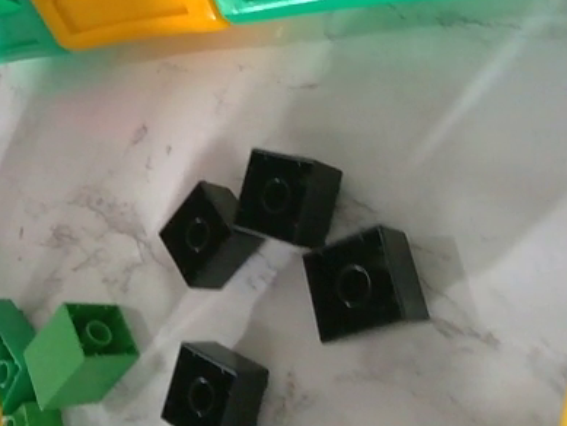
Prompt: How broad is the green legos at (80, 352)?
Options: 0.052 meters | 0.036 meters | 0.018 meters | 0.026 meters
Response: 0.052 meters

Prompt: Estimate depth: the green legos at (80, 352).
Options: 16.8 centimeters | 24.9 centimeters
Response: 24.9 centimeters

